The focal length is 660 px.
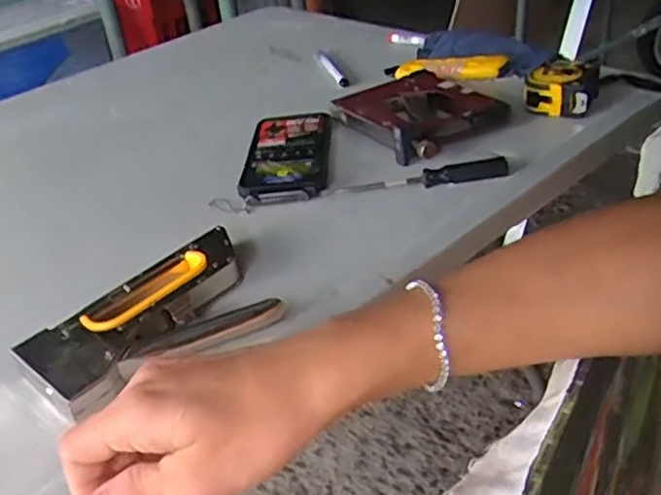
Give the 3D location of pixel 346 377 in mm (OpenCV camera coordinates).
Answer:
(7, 53, 267)

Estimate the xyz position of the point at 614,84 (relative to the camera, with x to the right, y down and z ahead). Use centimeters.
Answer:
(28.1, -16.1, 65.0)

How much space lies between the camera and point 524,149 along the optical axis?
0.595m

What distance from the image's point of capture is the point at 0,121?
2.740ft

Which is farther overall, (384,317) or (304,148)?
(304,148)

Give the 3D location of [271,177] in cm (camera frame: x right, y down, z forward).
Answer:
(-5.3, -6.4, 59.2)

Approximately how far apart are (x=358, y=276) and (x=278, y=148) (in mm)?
215

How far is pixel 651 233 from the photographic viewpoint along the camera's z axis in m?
0.275

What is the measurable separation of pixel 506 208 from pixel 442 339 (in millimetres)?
319

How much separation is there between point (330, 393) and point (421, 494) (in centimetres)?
97.2

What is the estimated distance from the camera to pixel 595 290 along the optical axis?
0.272 metres

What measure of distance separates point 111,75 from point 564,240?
0.784m

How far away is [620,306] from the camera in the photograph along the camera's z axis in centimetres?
26.6

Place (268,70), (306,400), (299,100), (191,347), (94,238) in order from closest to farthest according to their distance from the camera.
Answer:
(306,400), (191,347), (94,238), (299,100), (268,70)

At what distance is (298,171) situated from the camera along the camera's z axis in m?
0.597

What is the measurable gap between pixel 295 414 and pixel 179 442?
0.049 m

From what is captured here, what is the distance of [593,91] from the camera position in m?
0.648

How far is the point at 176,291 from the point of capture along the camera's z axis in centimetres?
45.8

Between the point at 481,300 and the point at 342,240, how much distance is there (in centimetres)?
22.8

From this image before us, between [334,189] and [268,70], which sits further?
[268,70]

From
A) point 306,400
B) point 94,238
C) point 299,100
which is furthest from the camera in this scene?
point 299,100

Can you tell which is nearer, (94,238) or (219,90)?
(94,238)

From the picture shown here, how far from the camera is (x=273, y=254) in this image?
50.1 cm
